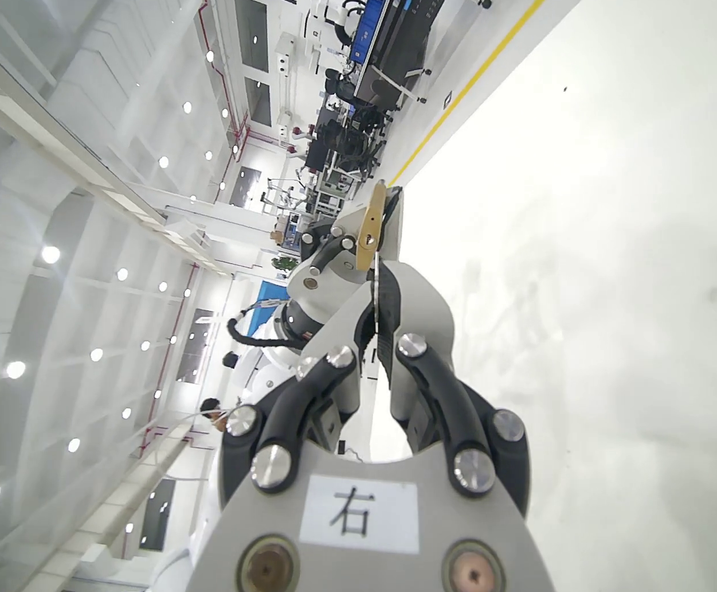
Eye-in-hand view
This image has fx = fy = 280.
### the point at [491, 121] or the point at [330, 284] nearer to camera
the point at [330, 284]

### the point at [484, 34] or the point at [630, 144] nearer to camera
the point at [630, 144]

### the point at [347, 276] or the point at [495, 173] nearer to camera
the point at [347, 276]

### How far apart, point to point, are the point at [402, 451] and the point at [630, 144]?
I'd say 46.1 centimetres.

### The point at [484, 34] from the point at [347, 276], distance?
Best guess: 255.5 centimetres.

### Tell me the distance between the camera and the point at [402, 451].
44.0 centimetres or so.

### What is the direct line distance between the point at [330, 284] and the point at [491, 121]?
I get 33.1 centimetres.

